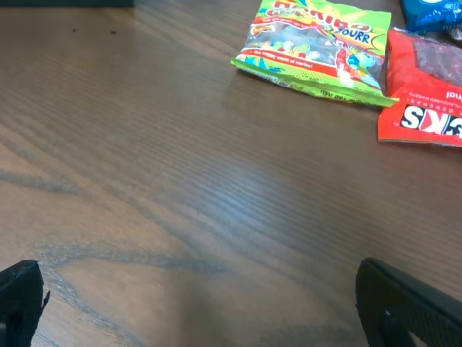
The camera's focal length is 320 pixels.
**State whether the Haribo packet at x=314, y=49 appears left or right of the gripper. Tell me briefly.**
Confirmed: right.

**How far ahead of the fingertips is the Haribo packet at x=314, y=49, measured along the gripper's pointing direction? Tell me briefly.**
Approx. 0.239 m.

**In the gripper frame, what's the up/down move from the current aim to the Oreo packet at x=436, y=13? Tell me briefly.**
Jog 0.079 m up.

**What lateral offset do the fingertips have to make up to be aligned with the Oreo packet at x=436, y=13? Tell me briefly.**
Should be 0.262 m to the right.

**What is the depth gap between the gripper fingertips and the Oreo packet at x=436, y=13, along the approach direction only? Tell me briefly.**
The Oreo packet at x=436, y=13 is 0.316 m ahead.

